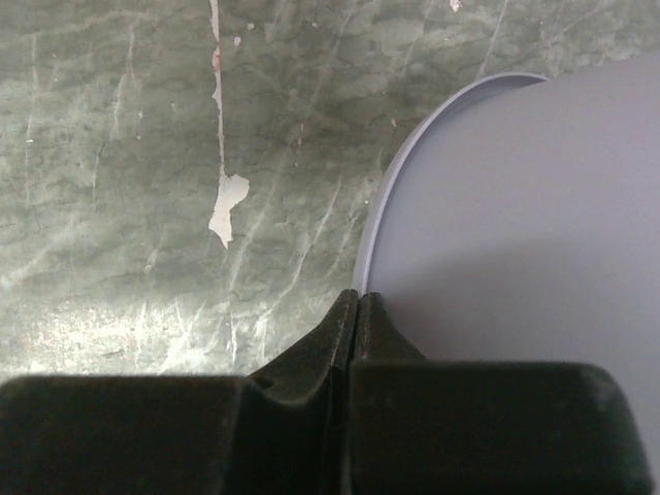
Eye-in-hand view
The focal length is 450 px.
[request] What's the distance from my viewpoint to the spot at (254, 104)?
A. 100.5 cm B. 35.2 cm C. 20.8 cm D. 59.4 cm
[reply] C
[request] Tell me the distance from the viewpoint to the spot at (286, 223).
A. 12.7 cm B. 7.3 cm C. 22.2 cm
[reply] C
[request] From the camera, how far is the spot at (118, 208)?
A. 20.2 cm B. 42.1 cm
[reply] A
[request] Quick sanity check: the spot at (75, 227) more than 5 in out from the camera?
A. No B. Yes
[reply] B
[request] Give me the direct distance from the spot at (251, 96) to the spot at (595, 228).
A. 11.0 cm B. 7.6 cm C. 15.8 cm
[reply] C
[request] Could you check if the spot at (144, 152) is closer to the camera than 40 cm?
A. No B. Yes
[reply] B
